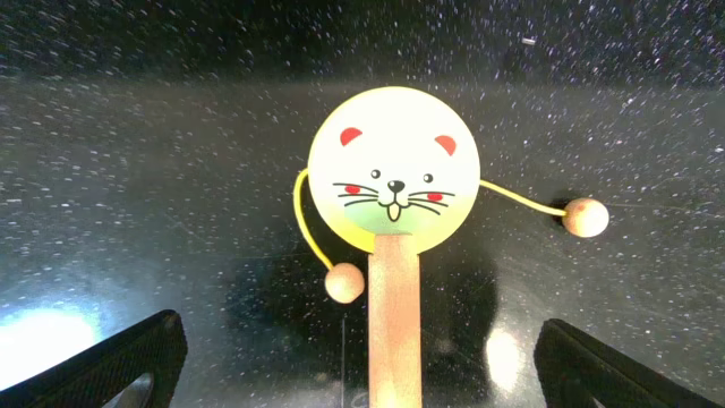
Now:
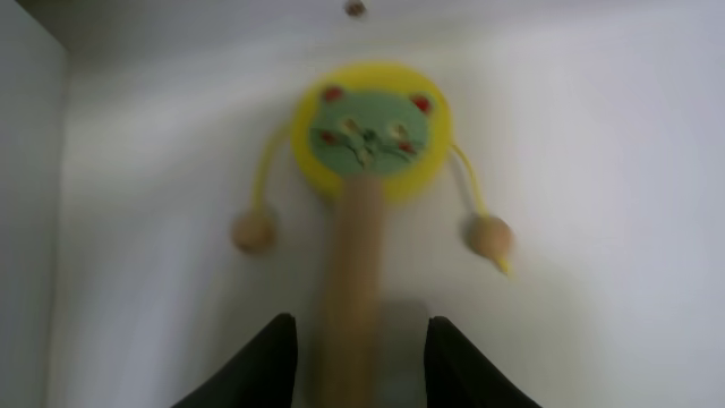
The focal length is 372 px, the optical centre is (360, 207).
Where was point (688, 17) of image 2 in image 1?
out of view
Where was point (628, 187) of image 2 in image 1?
out of view
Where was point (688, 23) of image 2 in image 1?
out of view
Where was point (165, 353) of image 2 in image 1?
out of view
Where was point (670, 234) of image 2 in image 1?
out of view
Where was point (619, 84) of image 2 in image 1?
out of view
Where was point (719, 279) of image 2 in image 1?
out of view
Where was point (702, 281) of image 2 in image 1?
out of view
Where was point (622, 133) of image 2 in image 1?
out of view
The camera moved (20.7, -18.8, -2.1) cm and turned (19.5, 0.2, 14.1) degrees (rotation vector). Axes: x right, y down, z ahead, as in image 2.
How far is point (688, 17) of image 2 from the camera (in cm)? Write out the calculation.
In image 1: out of view, so can't triangulate
Depth by eye ≈ 13.3 cm
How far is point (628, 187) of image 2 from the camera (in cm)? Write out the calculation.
In image 1: out of view, so can't triangulate
Depth by eye ≈ 11.2 cm
